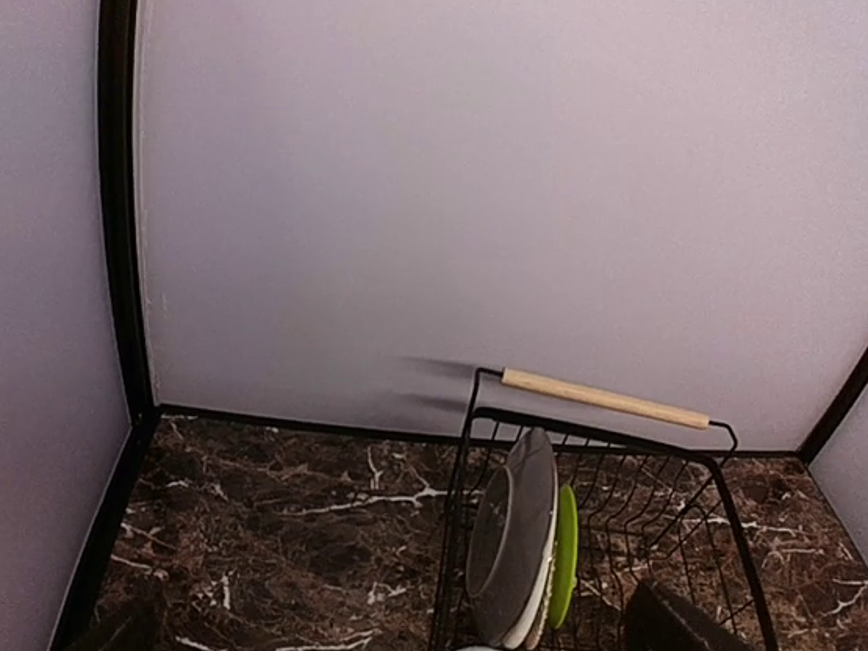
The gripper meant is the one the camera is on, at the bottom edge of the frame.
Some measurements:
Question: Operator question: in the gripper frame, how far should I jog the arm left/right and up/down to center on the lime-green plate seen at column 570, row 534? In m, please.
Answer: right 0.159 meters, down 0.255 meters

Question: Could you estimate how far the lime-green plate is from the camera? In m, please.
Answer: roughly 0.443 meters

